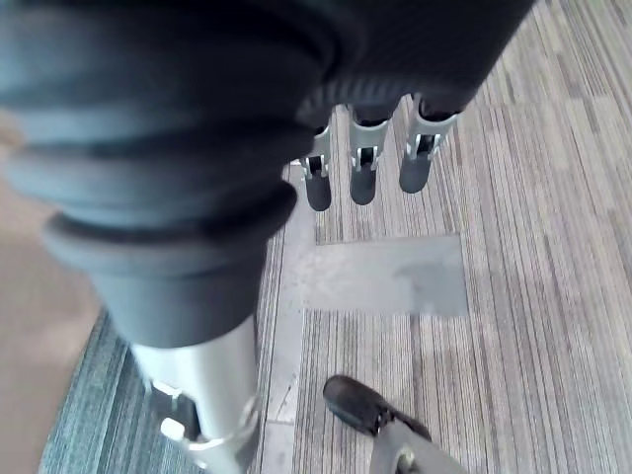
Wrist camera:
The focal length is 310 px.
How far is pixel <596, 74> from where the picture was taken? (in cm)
70.3
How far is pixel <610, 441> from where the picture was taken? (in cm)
45.3
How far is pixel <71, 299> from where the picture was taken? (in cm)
64.9
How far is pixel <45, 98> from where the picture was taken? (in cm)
5.3
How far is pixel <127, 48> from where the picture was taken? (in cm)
5.0
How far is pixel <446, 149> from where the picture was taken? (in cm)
69.0
